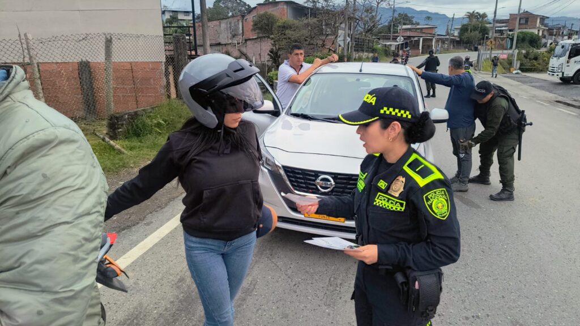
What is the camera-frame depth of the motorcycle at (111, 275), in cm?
148.2
